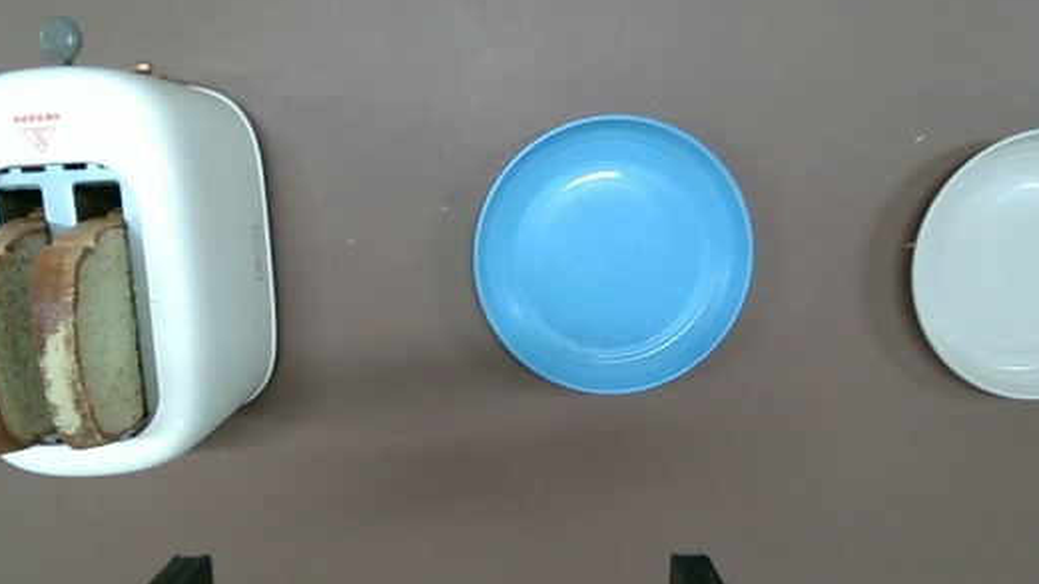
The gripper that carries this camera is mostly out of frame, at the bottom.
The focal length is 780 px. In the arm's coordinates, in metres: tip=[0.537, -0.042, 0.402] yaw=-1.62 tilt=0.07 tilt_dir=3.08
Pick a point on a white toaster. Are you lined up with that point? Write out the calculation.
White toaster: pixel (208, 254)
Spot straight below the gripper: (479, 280)
Offset right in the image ≈ -0.150 m
Offset up in the image ≈ 0.037 m
Image right, in the arm's axes = (cos(yaw), sin(yaw)) = (cos(-1.62), sin(-1.62)) = (-0.049, -0.999)
Image up, in the arm's axes = (-sin(yaw), cos(yaw)) = (0.999, -0.049)
Move = offset right × image right + offset up × image up = -0.150 × (-0.049, -0.999) + 0.037 × (0.999, -0.049) = (0.044, 0.148) m
Goal = tip + move = (0.537, -0.042) + (0.044, 0.148) = (0.581, 0.106) m
Length of the move = √(0.044² + 0.148²) = 0.154 m
Lined up (within 0.02 m)? 0.154 ≥ 0.02, so no
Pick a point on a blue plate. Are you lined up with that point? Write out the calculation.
Blue plate: pixel (613, 254)
Spot straight below the gripper: (479, 280)
Offset right in the image ≈ 0.098 m
Offset up in the image ≈ 0.014 m
Image right, in the arm's axes = (cos(yaw), sin(yaw)) = (cos(-1.62), sin(-1.62)) = (-0.049, -0.999)
Image up, in the arm's axes = (-sin(yaw), cos(yaw)) = (0.999, -0.049)
Move = offset right × image right + offset up × image up = 0.098 × (-0.049, -0.999) + 0.014 × (0.999, -0.049) = (0.009, -0.099) m
Goal = tip + move = (0.537, -0.042) + (0.009, -0.099) = (0.546, -0.141) m
Length of the move = √(0.009² + (-0.099)²) = 0.099 m
Lined up (within 0.02 m)? 0.099 ≥ 0.02, so no
